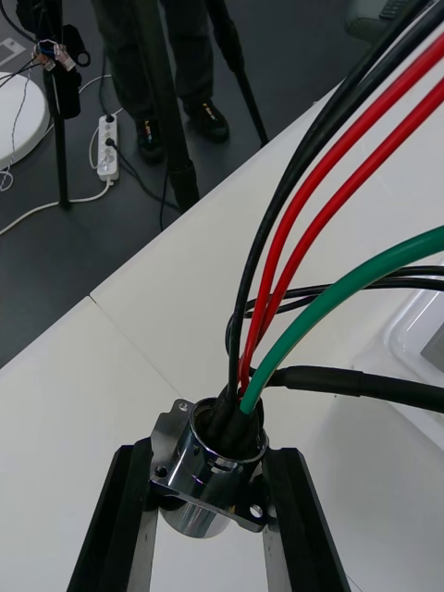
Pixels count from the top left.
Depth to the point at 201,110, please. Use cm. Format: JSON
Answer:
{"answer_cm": 128.3}
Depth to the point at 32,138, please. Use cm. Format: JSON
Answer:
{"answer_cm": 136.4}
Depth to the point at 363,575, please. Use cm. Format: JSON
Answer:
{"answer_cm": 29.2}
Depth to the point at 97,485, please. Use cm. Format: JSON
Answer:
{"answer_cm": 33.1}
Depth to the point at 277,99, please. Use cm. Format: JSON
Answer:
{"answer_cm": 139.7}
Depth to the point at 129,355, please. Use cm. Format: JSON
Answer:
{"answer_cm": 37.8}
